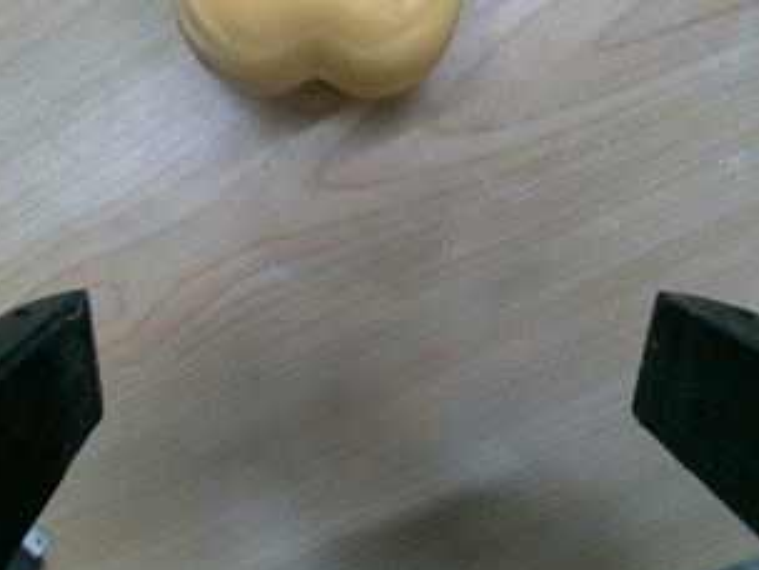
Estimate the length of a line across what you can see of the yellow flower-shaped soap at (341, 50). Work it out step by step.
Actual span: about 4.4 cm
Endpoints: (193, 50), (445, 50)
Span in pixels = 445 - 193 = 252 px
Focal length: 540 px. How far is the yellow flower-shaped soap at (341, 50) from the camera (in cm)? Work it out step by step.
Depth = focal length * actual span / span in pixels = 540 * 4.4 / 252 = 9.4 cm
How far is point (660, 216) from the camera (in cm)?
11.8
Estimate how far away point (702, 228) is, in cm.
11.8
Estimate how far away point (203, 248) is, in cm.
12.7
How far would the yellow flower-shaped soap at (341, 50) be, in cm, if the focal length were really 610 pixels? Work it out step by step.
Depth = focal length * actual span / span in pixels = 610 * 4.4 / 252 = 10.7 cm
